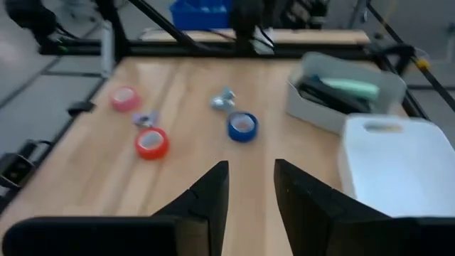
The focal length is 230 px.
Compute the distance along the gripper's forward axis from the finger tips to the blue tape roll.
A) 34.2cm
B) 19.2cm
A
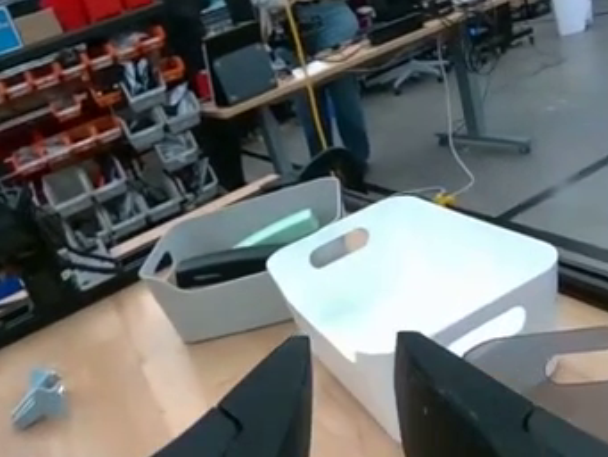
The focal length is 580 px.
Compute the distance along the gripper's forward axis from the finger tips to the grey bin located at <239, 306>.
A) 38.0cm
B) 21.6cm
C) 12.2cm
A
